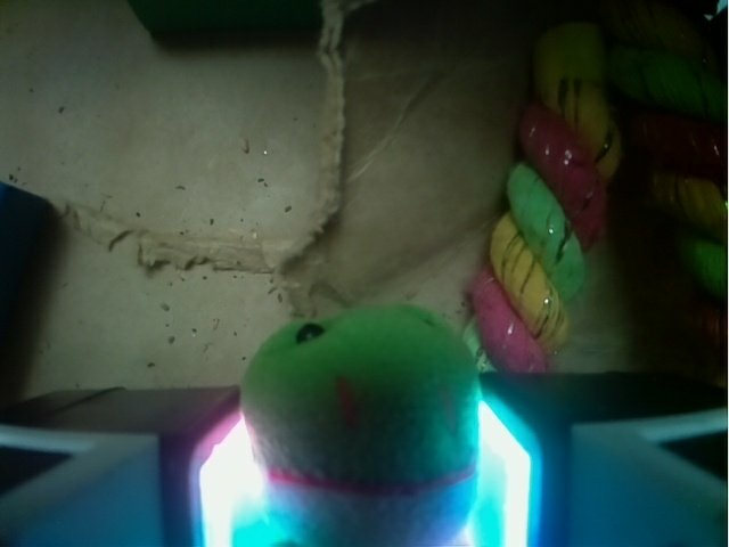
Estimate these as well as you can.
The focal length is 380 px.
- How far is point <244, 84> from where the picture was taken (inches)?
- Around 2.5 inches.
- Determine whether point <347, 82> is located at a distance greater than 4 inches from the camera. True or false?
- false
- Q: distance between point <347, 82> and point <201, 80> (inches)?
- They're about 1.0 inches apart.
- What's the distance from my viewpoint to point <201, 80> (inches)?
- Roughly 2.4 inches.
